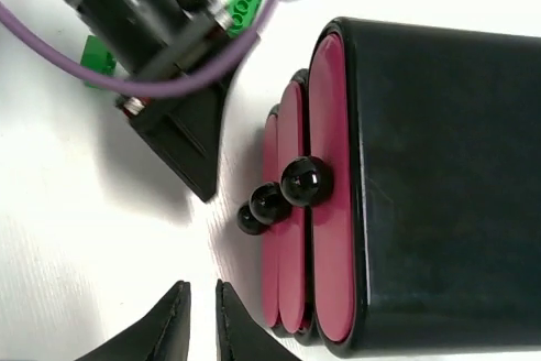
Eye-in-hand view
Imagine the robot picked up the small green studded plastic brick at column 97, row 58 and placed it at the round black knob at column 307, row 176. Would it have moved the object closer to the camera or farther from the camera?
Closer.

With fingers that open to 0.014 meters, is the round black knob too wide for the gripper to close around it?
Yep.

To place the small green studded plastic brick at column 97, row 58 at the round black knob, which direction across the image would it travel, left or right?
Right.

Considering only the image's vertical axis, to reach the round black knob, which way does the small green studded plastic brick at column 97, row 58 need to move?
Down.

